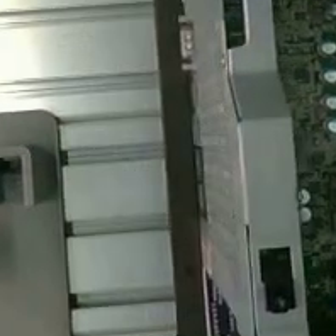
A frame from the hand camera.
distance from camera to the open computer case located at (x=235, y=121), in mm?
211 mm.
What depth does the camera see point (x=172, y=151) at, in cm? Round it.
36 cm.
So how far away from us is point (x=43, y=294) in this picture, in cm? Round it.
37 cm.
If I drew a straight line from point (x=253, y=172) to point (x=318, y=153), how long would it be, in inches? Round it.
6 in.
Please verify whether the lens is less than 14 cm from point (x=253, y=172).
No.
